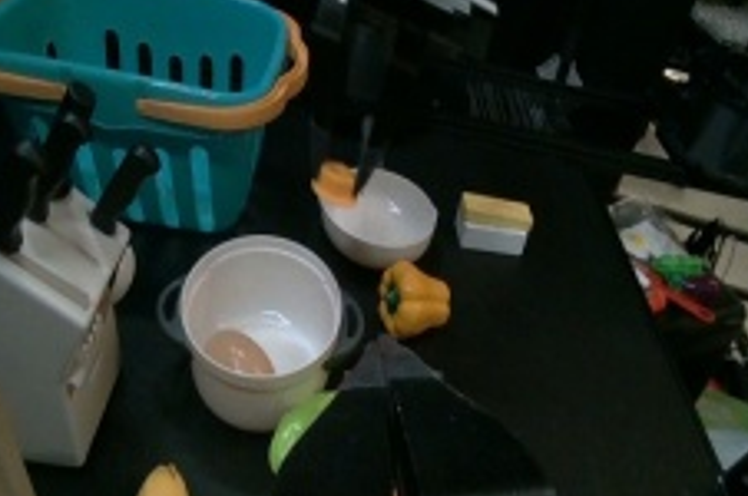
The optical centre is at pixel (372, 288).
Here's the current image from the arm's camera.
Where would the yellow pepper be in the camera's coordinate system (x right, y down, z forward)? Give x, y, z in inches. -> (1.2, 0.3, 16.4)
